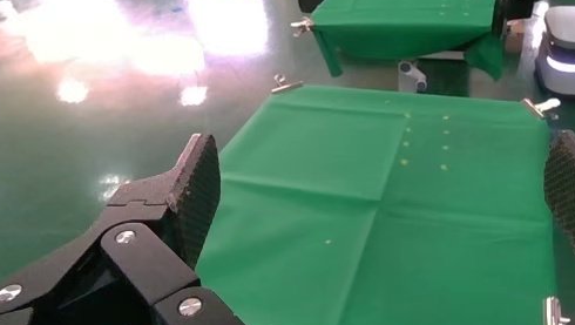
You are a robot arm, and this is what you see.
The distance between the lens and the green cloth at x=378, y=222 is 0.792 metres.
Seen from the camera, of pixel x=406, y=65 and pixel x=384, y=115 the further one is pixel x=406, y=65.
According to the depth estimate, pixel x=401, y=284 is 0.697 metres from the camera.
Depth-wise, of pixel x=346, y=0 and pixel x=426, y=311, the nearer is pixel x=426, y=311.
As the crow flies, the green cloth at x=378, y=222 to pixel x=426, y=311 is 0.170 metres.
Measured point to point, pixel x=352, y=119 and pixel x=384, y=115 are 0.067 metres apart.
